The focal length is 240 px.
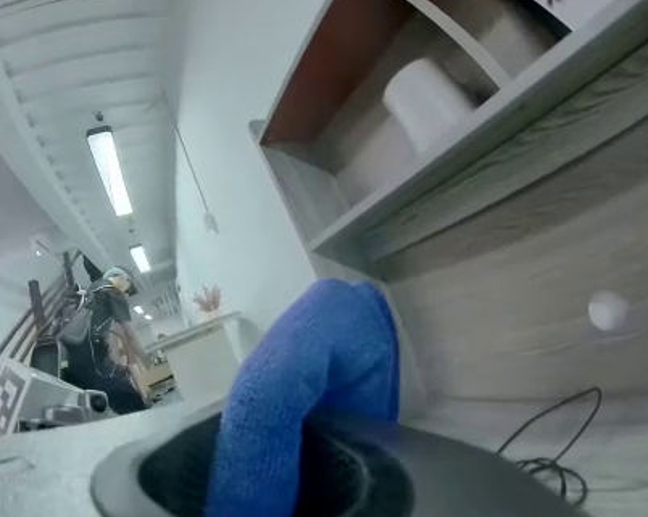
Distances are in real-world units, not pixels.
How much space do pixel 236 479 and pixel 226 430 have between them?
0.70 inches

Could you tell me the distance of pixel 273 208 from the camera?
801 millimetres

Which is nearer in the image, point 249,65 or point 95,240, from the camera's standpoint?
point 249,65

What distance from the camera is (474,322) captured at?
1.152 feet

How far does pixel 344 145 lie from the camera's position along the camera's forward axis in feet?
1.46

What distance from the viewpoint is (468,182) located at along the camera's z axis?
299mm

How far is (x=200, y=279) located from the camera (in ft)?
7.00

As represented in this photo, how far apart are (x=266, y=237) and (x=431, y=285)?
63.8cm

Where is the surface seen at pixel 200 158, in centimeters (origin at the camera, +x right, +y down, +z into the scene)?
(-69.1, -60.6, 124.5)

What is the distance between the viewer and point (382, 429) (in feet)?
0.24

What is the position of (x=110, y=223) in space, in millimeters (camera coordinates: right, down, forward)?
(-2773, -540, 2405)

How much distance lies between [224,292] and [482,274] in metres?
1.53

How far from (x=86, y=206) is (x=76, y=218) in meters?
0.22

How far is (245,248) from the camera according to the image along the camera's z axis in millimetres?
1075

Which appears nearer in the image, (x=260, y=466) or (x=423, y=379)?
(x=260, y=466)

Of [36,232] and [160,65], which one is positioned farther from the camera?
[36,232]

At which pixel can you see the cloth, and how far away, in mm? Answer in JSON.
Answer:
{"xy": [307, 363], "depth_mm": 79}

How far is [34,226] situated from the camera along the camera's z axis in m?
1.75
